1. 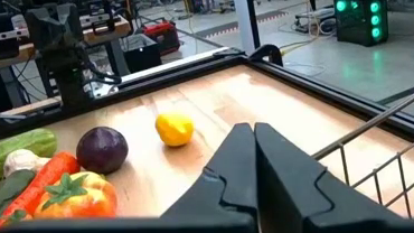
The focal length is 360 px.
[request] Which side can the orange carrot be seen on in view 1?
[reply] left
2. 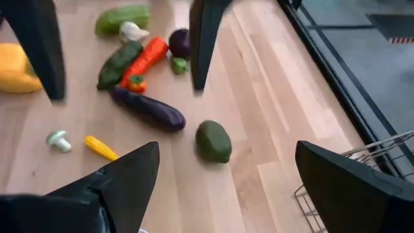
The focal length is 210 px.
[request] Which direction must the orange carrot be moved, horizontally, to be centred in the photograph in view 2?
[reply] right
